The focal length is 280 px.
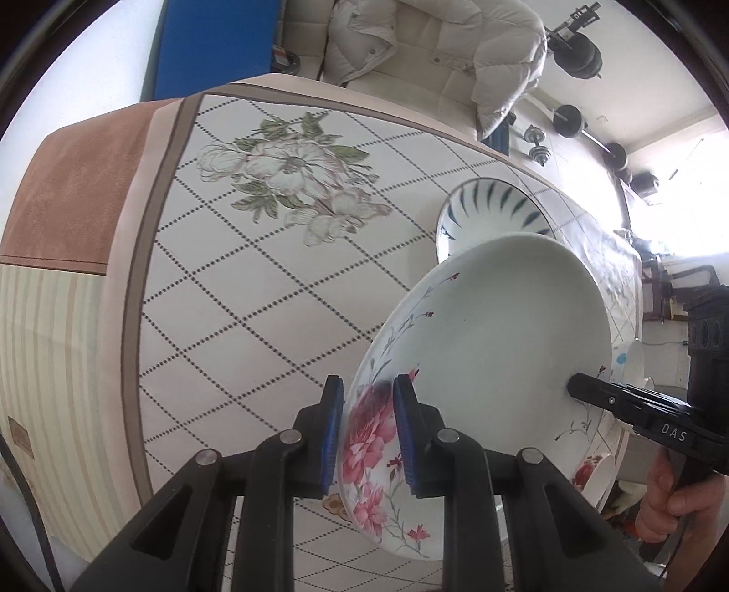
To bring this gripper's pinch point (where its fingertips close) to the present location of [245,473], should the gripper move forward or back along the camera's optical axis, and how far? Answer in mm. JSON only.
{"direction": "back", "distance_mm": 68}

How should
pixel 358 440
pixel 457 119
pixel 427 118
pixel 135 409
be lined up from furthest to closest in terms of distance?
1. pixel 457 119
2. pixel 427 118
3. pixel 135 409
4. pixel 358 440

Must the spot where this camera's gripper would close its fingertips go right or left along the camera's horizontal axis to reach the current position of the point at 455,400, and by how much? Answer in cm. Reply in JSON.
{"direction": "right", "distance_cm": 5.1}

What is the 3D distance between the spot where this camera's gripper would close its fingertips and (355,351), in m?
0.117

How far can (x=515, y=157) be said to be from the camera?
1248mm

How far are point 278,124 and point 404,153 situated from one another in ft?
0.468

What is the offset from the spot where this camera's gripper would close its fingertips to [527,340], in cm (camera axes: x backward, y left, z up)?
(-2.1, -10.0, 1.6)

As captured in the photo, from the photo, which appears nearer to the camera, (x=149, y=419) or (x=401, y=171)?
(x=149, y=419)

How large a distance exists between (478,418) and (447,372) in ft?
0.147

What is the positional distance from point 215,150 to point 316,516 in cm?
39.1

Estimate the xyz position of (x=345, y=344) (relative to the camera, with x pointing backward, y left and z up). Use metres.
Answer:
(-0.245, 0.018, -0.030)

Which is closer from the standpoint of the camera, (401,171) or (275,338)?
(275,338)

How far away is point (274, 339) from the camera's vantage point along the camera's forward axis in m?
0.231

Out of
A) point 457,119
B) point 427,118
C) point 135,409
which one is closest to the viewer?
point 135,409

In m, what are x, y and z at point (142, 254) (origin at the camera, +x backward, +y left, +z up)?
(-0.202, 0.217, 0.054)

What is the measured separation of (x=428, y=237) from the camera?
27.0 cm

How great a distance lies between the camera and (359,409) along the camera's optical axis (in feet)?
0.348

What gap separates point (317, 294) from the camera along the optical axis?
0.242m

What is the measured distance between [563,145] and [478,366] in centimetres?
230.8

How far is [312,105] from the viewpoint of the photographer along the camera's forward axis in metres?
0.249

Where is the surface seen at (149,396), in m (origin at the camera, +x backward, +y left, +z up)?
(-0.197, 0.206, -0.082)

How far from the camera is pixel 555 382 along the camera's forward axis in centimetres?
15.6

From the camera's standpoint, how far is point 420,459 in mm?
65

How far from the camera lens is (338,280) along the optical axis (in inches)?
9.72

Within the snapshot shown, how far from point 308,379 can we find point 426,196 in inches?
8.55

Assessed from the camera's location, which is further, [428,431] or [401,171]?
[401,171]

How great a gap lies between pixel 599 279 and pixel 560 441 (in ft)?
1.170
